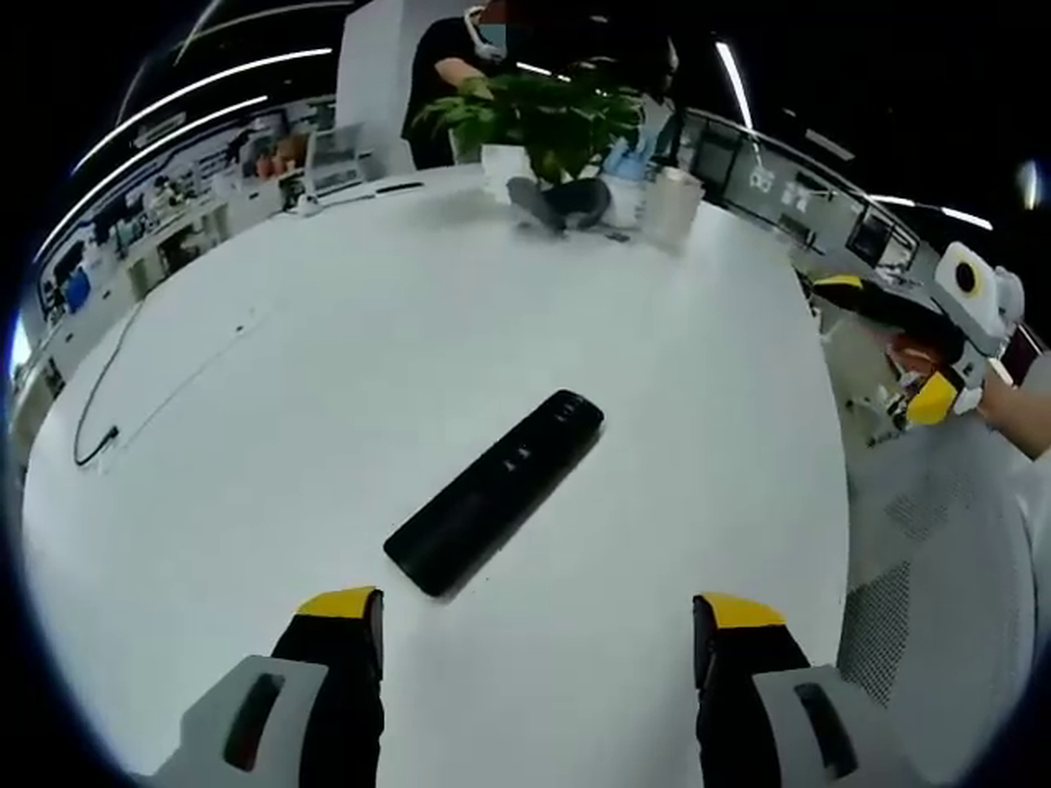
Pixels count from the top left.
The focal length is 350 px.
the long black remote control at pixel (450, 534) measured width = 38 millimetres
camera-to-long black remote control at pixel (450, 534) distance = 158 millimetres
the potted green plant at pixel (567, 127) depth = 386 millimetres
